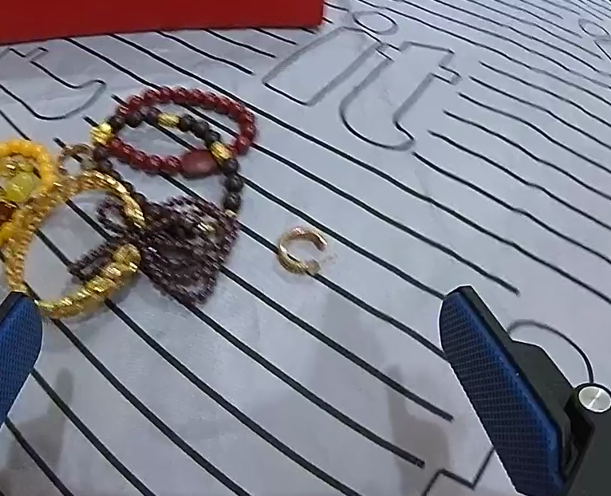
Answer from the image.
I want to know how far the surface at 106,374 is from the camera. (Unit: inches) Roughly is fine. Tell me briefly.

Along the camera's viewing axis, the surface at 106,374 is 6 in out.

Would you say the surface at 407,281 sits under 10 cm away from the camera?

nope

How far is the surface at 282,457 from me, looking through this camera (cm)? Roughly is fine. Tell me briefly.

Along the camera's viewing axis, the surface at 282,457 is 14 cm out.

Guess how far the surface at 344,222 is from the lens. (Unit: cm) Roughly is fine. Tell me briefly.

From the lens, the surface at 344,222 is about 19 cm away.

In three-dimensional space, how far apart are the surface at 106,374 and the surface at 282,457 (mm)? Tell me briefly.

The distance separating the surface at 106,374 and the surface at 282,457 is roughly 61 mm.

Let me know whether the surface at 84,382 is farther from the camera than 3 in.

yep

